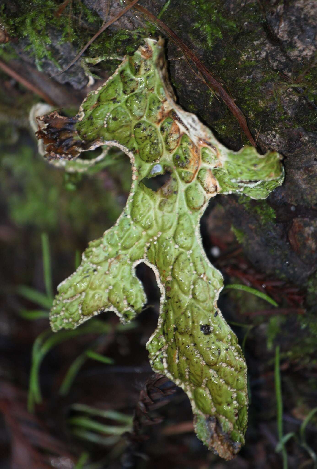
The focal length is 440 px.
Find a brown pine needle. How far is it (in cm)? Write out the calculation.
Position in the image: (203, 71)
Edge pixels: (131, 2), (255, 145)
Apparent size = sqrt((255 - 131)^2 + (145 - 2)^2) = 189 px
Actual size: about 4.6 cm
Distance from the camera = focal length * actual size / apparent size = 440 * 4.6 / 189 = 10.7 cm
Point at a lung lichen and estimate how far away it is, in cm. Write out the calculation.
Position in the image: (164, 236)
Edge pixels: (125, 58), (221, 455)
Apparent size = sqrt((221 - 125)^2 + (455 - 58)^2) = 408 px
Actual size: about 10.1 cm
Distance from the camera = focal length * actual size / apparent size = 440 * 10.1 / 408 = 10.9 cm
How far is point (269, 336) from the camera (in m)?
0.146
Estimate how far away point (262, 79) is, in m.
0.103
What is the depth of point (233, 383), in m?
0.107
